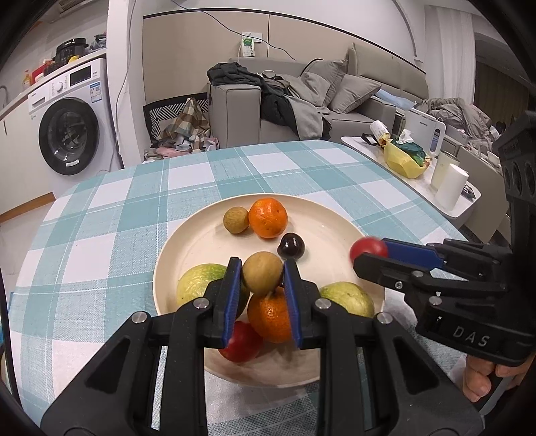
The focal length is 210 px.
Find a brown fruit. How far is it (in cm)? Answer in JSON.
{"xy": [237, 217], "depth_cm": 20.6}
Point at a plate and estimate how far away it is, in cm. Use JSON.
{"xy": [201, 239], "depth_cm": 20.5}
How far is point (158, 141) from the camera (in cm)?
146.0
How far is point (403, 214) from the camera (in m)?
0.27
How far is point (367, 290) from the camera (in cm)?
15.2
